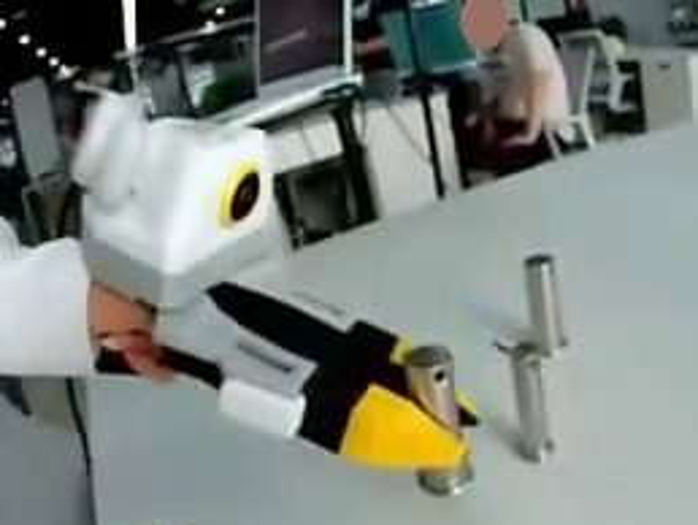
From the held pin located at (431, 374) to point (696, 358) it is 7.8 in.
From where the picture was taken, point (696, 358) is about 11.8 in away.
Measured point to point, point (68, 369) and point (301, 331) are 4.6 in apart.
